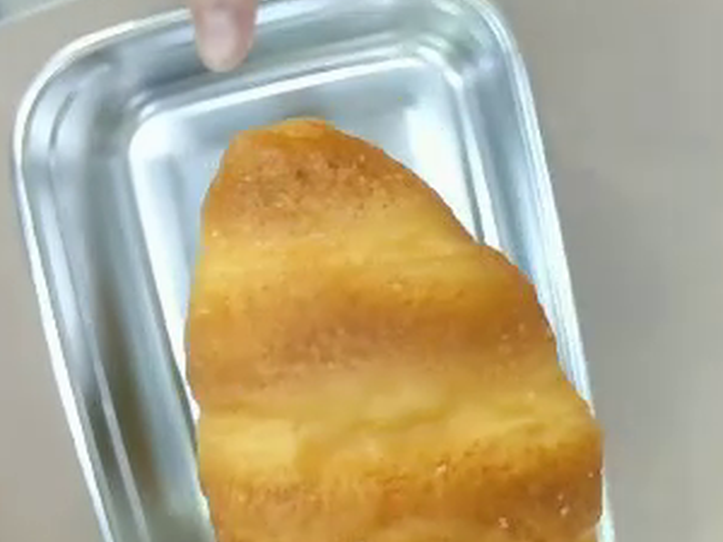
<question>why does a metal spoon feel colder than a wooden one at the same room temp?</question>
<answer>Metal conducts heat away from your hand faster than wood does.</answer>
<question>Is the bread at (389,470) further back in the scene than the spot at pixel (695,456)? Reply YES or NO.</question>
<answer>NO</answer>
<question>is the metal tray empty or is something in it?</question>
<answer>something in it</answer>
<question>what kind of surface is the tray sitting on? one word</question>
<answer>table</answer>
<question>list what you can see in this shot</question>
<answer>A golden-brown pastry, a shiny metal tray, a fingertip and a plain greyish-tan surface.</answer>
